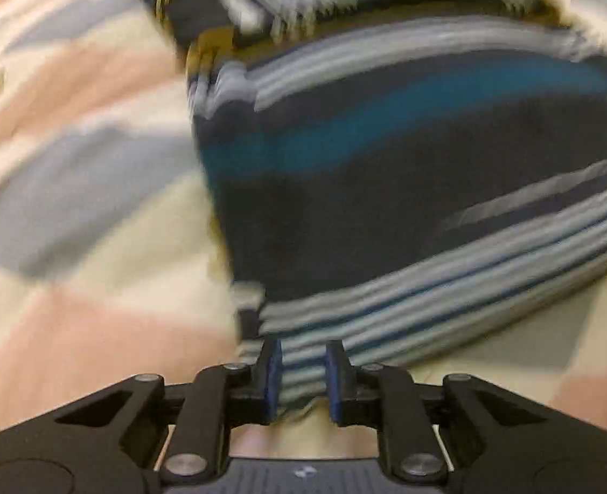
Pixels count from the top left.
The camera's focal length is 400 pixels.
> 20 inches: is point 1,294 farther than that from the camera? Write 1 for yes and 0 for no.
0
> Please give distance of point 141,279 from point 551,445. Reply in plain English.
I get 6.8 inches.
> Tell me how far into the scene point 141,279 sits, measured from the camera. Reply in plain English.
The depth is 7.0 inches.
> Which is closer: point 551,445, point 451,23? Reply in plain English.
Point 551,445 is closer to the camera.
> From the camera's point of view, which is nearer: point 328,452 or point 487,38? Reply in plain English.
I'd say point 328,452.
